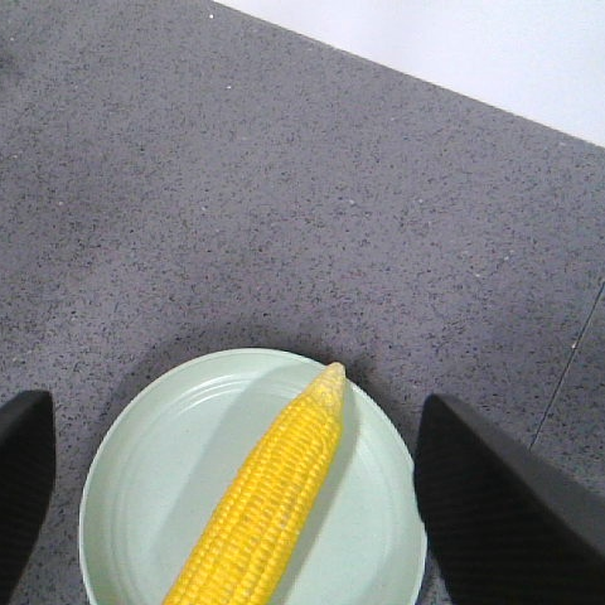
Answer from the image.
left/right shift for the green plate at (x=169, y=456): left 43 millimeters
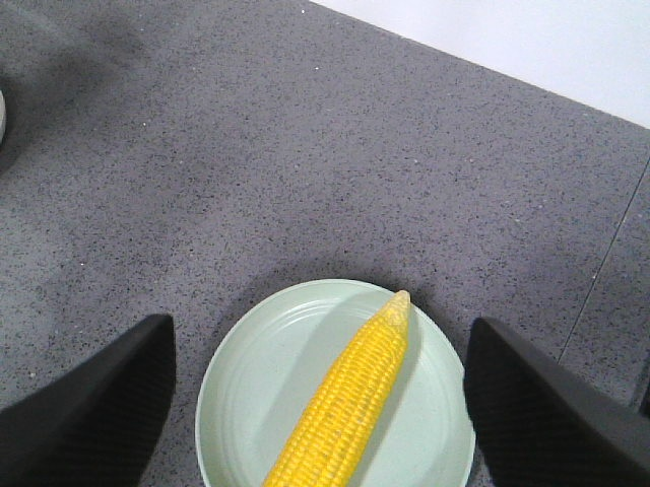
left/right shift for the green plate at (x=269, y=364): left 42 millimeters
